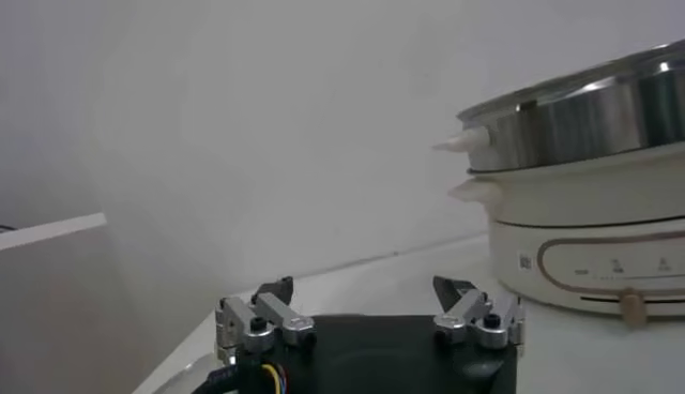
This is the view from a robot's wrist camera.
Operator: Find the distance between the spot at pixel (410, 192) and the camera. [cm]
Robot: Somewhere near 71 cm.
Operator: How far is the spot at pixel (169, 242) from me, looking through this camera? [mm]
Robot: About 736 mm.
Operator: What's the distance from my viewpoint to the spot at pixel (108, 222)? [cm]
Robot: Roughly 73 cm from the viewpoint.
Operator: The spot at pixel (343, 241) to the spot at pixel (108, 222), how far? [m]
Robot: roughly 0.49 m
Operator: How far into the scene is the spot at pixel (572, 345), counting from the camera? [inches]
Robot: The depth is 11 in.
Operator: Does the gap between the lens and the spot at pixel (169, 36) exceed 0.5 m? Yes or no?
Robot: Yes
